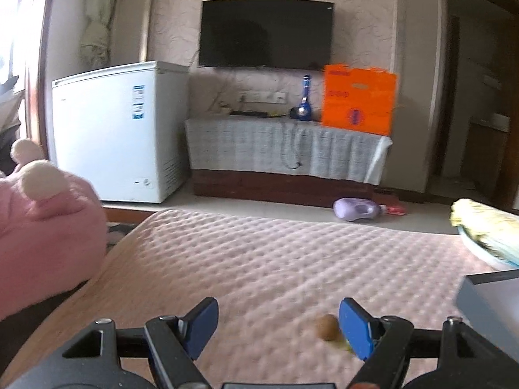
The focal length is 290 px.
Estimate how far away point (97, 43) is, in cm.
156.7
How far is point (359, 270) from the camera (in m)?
0.385
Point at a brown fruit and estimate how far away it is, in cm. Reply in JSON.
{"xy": [326, 324], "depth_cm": 26.7}
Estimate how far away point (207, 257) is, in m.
0.383
